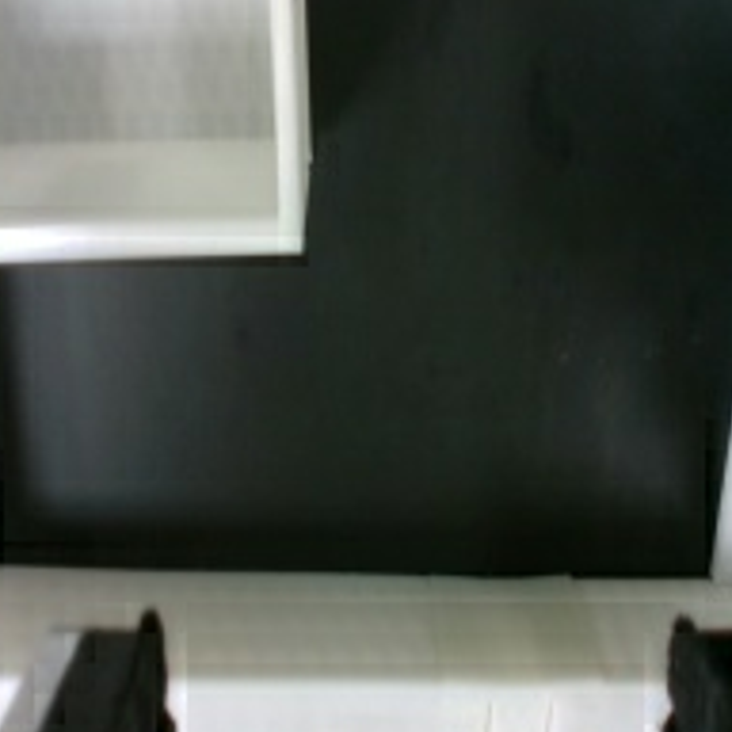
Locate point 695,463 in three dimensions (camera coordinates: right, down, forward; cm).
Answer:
(11.4, 1.9, 20.8)

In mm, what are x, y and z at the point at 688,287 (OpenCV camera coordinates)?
(103, -14, 191)

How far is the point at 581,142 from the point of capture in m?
0.18

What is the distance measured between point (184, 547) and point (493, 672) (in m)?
0.11

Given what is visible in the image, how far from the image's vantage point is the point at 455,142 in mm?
177

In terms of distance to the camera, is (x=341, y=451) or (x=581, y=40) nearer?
(x=581, y=40)

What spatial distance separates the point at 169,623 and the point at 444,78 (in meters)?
0.13

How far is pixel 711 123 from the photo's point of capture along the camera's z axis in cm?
17.8

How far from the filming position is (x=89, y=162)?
164 millimetres

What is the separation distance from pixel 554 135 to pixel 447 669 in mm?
99

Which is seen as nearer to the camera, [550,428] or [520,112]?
[520,112]

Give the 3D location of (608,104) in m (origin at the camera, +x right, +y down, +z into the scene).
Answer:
(0.071, -0.043, 0.176)

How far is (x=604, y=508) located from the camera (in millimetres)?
211

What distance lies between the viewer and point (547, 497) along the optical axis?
0.687 feet

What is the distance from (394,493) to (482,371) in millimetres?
38

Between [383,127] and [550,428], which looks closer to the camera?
[383,127]

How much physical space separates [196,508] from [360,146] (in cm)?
9.0

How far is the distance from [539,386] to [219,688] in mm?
116

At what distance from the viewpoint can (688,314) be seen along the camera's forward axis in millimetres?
193

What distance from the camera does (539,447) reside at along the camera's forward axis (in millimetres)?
204

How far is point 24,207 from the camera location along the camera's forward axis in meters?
0.14
